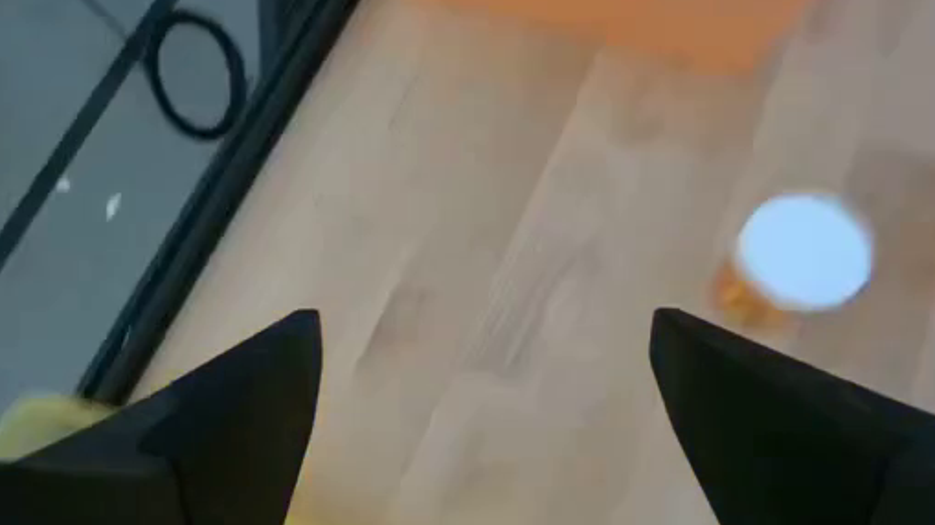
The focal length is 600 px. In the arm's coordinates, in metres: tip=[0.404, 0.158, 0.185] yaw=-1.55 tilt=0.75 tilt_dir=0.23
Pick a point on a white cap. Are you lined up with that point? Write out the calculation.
White cap: at (803, 245)
Spot straight below the gripper: (534, 420)
Gap right in the picture ~ 0.107 m
Gap up in the picture ~ 0.056 m
Picture right, in the arm's axes = (cos(yaw), sin(yaw)) = (cos(-1.55), sin(-1.55)) = (0.021, -1.000)
Picture up, in the arm's axes = (-sin(yaw), cos(yaw)) = (1.000, 0.021)
Move = gap right * picture right + gap up * picture up = 0.107 * (0.021, -1.000) + 0.056 * (1.000, 0.021) = (0.058, -0.106) m
Goal = tip + move = (0.404, 0.158) + (0.058, -0.106) = (0.462, 0.052) m
Distance to move = sqrt(0.058**2 + (-0.106)**2) = 0.121 m
Lined up (within 0.02 m)? 0.121 >= 0.02, so no
